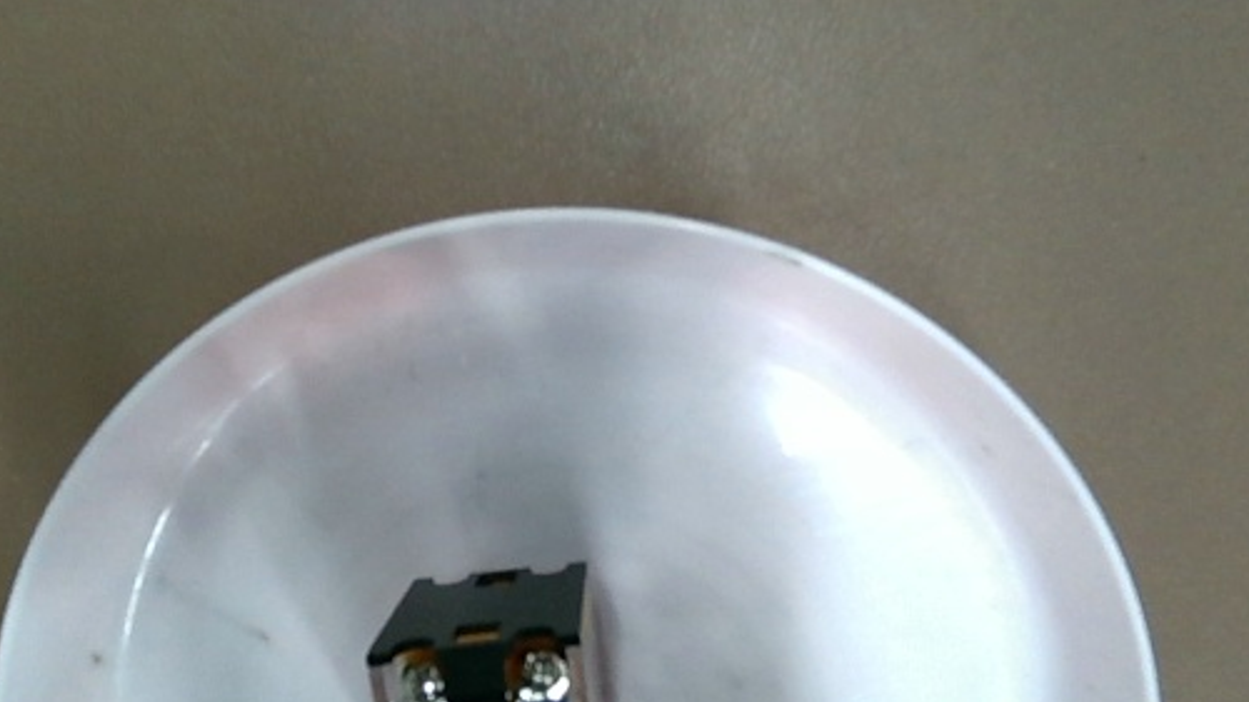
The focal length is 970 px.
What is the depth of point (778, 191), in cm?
15.3
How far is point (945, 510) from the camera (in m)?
0.154
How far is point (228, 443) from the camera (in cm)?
15.2
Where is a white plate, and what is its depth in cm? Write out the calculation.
Position in the image: (863, 573)
Edge pixels: (45, 513), (1145, 636)
Apparent size = √((1145 - 45)² + (636 - 513)²) = 1107 px
Real size ≈ 17.0 cm
Depth = focal length × real size / apparent size = 970 × 17.0 / 1107 = 14.9 cm
